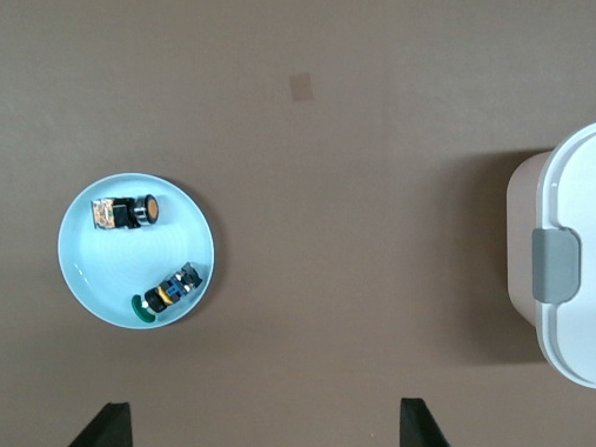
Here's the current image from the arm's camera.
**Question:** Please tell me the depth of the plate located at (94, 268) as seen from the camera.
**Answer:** 55.0 cm

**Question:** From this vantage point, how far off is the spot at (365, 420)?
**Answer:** 55.9 cm

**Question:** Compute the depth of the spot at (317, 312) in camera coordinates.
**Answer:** 54.7 cm

